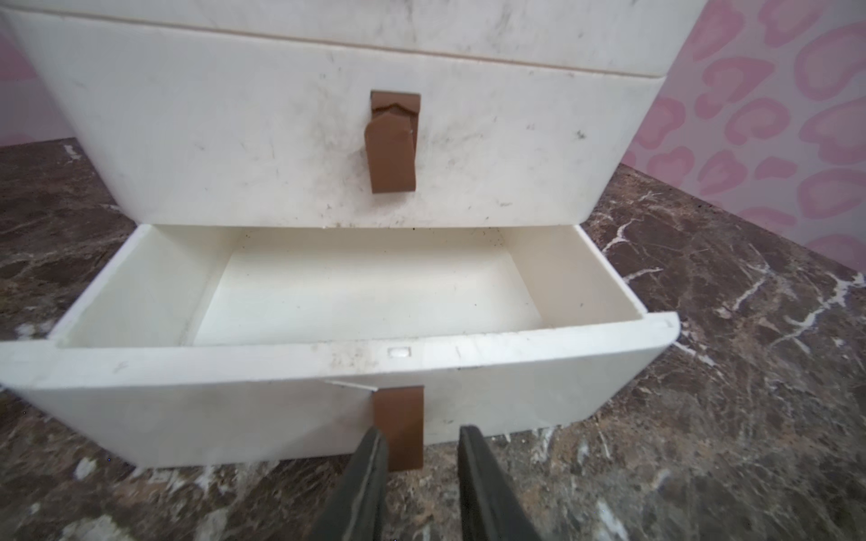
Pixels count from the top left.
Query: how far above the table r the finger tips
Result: 0.073 m
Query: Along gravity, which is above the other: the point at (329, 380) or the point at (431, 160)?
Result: the point at (431, 160)
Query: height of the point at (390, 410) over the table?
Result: 0.060 m
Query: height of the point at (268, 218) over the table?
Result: 0.081 m
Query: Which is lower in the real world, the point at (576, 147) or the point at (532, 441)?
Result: the point at (532, 441)
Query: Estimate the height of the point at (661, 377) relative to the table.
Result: 0.000 m
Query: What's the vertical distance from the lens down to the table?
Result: 0.175 m
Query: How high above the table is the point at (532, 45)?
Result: 0.158 m
